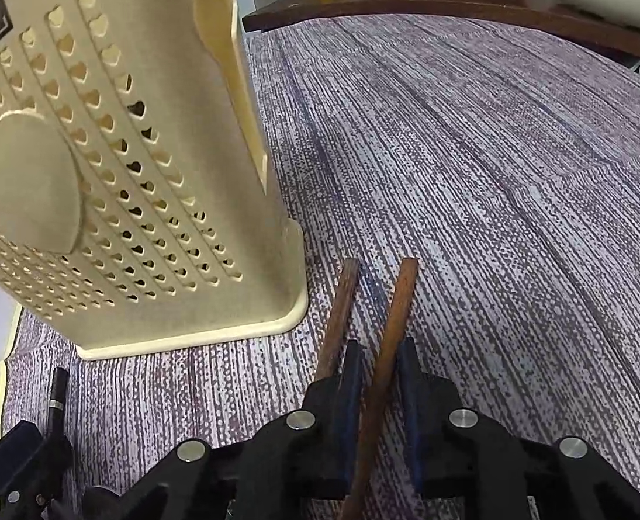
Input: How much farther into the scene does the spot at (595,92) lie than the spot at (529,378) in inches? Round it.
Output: around 4 inches
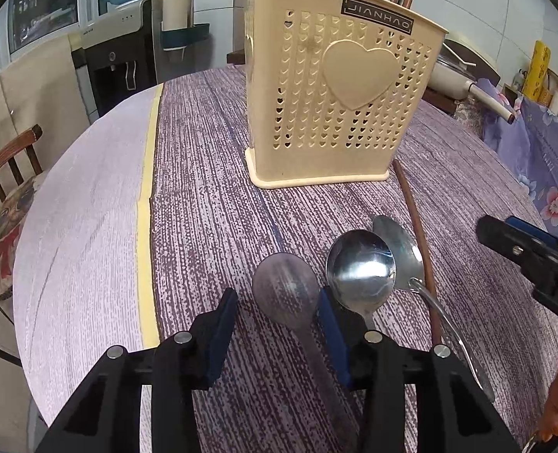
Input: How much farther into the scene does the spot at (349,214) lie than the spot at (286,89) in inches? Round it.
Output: around 2 inches
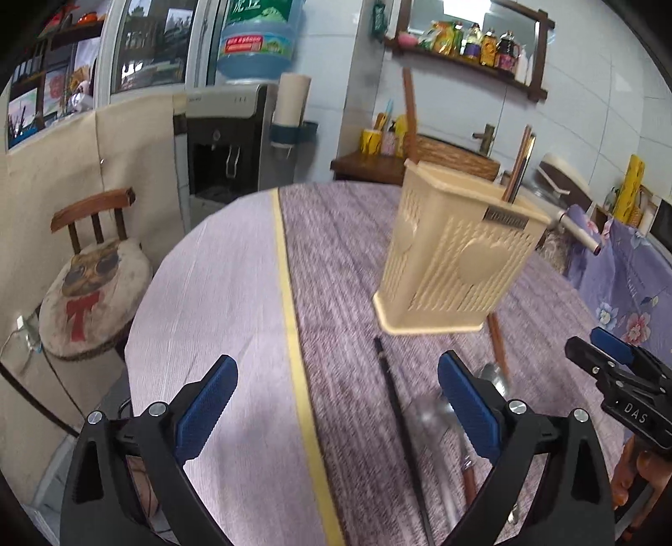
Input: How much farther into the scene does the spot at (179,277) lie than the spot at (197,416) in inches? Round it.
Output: around 8 inches
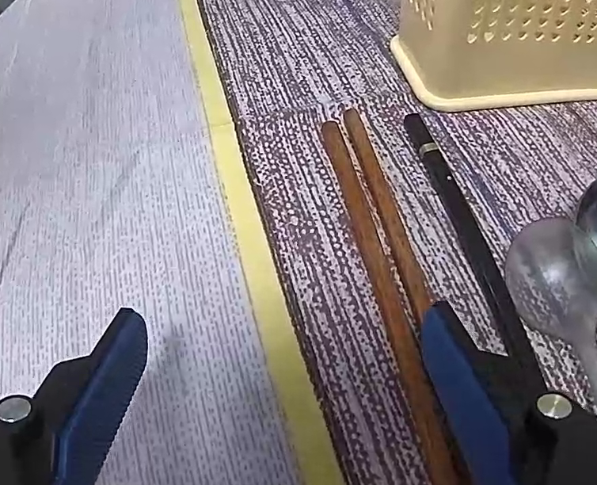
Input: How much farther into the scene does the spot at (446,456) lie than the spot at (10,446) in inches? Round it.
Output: around 2 inches
